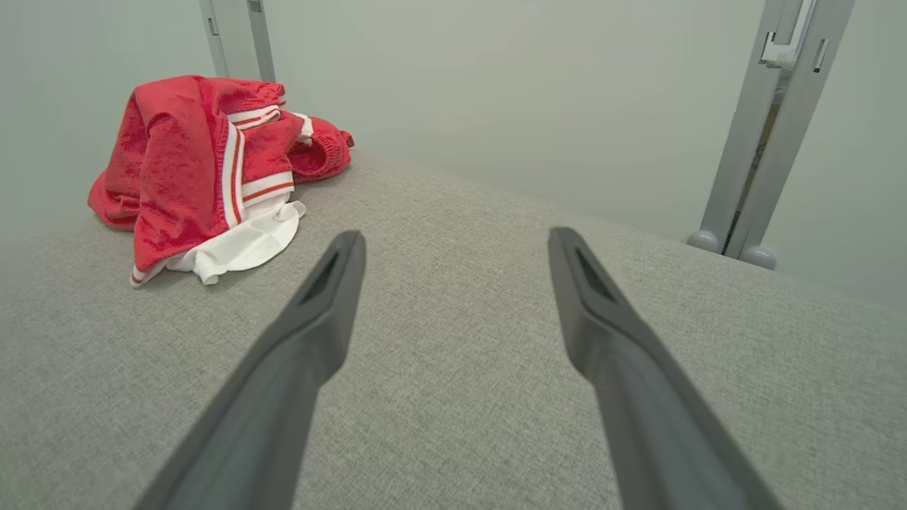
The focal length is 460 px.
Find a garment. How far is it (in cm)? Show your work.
Position in the image: (215, 153)
Edge pixels: (121, 124), (287, 243)
Size in the image = √((287 - 121)² + (243 - 124)²) = 204 px
Real size ≈ 16.7 cm
Depth = focal length · real size / size in the image = 460 · 16.7 / 204 = 37.7 cm
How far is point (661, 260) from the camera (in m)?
0.345
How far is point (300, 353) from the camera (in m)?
0.076
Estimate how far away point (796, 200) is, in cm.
54.7
